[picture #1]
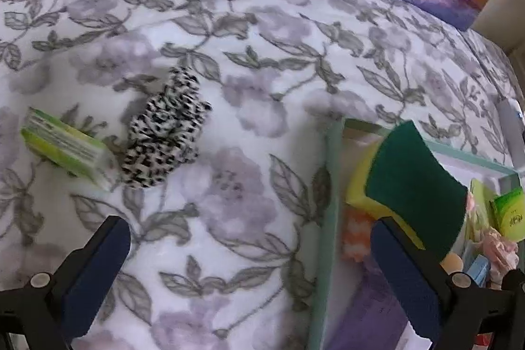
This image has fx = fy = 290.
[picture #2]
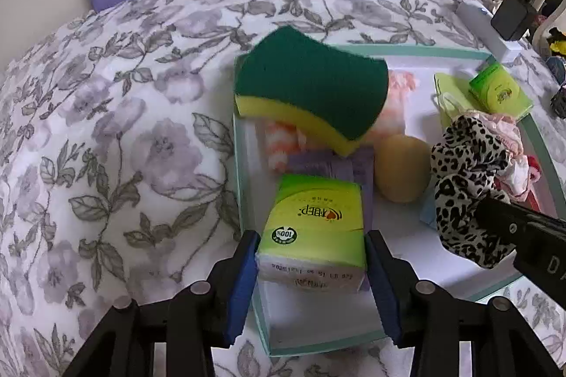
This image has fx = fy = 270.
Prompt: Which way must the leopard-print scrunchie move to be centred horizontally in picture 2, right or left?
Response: Left

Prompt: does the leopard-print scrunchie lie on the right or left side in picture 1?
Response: Left

